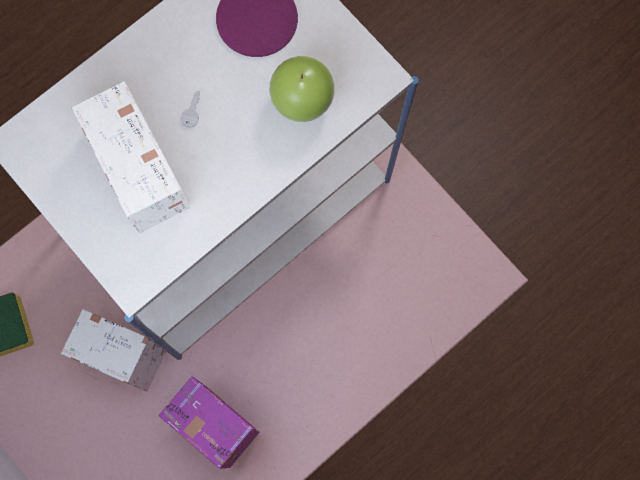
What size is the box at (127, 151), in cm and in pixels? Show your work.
Actual size ≈ 14.1 cm
Opposite edges: (98, 94), (163, 220)
Size in the image = √((163 - 98)² + (220 - 94)²) = 142 px
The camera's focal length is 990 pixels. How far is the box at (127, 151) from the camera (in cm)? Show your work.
Depth = focal length × actual size / size in the image = 990 × 14.1 / 142 = 98.3 cm
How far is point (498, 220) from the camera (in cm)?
231.5
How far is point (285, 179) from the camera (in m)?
1.041
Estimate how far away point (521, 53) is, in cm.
240.6
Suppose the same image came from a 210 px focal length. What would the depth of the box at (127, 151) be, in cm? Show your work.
Depth = focal length × actual size / size in the image = 210 × 14.1 / 142 = 20.9 cm
